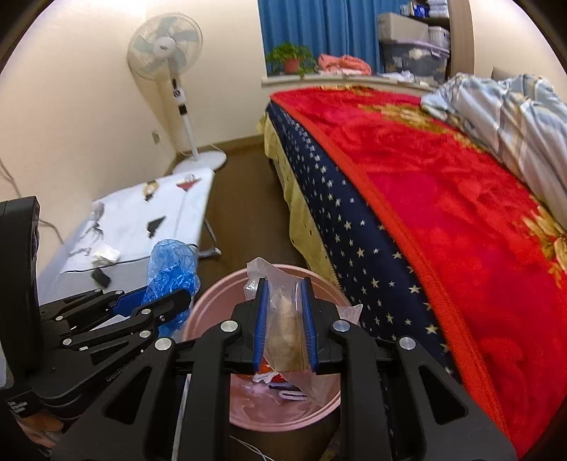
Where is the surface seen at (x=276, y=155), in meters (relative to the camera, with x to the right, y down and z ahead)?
(-0.026, -0.295, 0.804)

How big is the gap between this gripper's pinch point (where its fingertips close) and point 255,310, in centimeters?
4.3

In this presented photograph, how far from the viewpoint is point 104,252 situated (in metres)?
0.371

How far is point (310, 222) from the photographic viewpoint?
410mm

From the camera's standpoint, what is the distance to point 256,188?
3.906 feet

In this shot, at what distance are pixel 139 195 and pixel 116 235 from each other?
163 millimetres

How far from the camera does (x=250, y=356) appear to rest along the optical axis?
0.064 m

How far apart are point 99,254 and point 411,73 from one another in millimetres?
2448

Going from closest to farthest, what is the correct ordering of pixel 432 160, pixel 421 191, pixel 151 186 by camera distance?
1. pixel 421 191
2. pixel 432 160
3. pixel 151 186

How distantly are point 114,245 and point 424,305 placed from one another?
1.972 feet

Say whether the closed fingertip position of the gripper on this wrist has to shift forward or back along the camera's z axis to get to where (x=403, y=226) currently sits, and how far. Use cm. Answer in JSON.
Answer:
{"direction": "forward", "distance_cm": 7.2}

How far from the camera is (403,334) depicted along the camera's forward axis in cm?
15.7

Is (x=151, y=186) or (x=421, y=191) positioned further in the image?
(x=151, y=186)

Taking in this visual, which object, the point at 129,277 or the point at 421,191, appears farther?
the point at 129,277

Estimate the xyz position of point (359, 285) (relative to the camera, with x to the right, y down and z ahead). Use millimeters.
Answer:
(91, 63, 247)

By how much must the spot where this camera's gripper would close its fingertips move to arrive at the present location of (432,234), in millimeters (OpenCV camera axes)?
(149, -34, 54)

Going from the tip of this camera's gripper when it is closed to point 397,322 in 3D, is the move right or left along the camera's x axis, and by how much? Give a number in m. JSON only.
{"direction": "right", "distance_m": 0.102}

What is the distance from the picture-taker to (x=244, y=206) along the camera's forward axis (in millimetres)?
1082

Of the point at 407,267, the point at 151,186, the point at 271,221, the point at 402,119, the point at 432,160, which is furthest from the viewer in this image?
the point at 271,221

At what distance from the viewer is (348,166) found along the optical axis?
11.84 inches

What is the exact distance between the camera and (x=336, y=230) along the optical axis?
0.290 meters

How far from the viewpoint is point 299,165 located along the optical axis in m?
0.434

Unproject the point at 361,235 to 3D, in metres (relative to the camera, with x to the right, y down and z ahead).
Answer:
(0.087, 0.003, 0.233)

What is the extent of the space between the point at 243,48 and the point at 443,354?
5.518 ft

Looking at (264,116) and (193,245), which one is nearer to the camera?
(193,245)

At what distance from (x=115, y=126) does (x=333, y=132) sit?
3.213 feet

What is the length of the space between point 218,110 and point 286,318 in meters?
1.610
